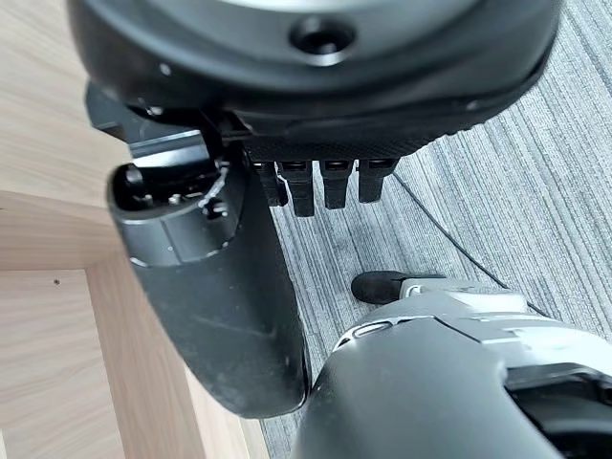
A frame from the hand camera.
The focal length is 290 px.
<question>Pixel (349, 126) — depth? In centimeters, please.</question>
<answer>about 5.5 cm</answer>
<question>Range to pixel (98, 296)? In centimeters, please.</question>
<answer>about 55.4 cm</answer>
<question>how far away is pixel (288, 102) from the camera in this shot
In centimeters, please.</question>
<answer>about 4.7 cm</answer>
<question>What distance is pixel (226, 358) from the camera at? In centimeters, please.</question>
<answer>about 8.0 cm</answer>
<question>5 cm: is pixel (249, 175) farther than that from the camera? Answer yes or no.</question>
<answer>yes</answer>
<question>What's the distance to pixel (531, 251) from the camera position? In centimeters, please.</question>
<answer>about 52.9 cm</answer>
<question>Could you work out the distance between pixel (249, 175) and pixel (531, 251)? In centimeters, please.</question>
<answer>about 63.2 cm</answer>
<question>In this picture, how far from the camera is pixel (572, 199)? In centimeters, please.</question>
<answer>about 51.9 cm</answer>
